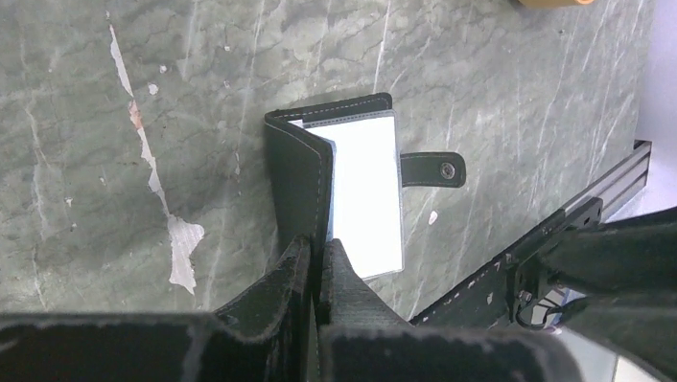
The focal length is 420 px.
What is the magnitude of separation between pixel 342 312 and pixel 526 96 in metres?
0.322

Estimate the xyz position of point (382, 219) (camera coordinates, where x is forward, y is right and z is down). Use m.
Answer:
(0.229, 0.024, 0.016)

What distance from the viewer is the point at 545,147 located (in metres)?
0.386

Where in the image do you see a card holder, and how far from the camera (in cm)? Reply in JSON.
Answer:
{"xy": [356, 192], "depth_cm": 21.9}

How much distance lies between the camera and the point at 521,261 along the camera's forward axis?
15.31 inches

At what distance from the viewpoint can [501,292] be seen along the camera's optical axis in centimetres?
39.0

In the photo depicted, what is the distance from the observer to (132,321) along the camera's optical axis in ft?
0.112

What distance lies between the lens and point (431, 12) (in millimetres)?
251

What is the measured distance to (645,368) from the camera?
13.0cm

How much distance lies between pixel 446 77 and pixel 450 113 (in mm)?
25

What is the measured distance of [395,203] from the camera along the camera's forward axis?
0.229 metres

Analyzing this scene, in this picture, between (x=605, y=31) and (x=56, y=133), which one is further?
(x=605, y=31)

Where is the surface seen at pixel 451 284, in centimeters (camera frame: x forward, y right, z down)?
(33.2, 9.1, 7.6)

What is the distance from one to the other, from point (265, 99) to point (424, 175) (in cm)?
10.7

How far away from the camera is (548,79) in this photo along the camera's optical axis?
36.2cm

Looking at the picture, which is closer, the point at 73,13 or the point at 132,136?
the point at 73,13

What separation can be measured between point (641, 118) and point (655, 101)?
1.12 inches

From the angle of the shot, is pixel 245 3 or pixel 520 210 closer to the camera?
pixel 245 3
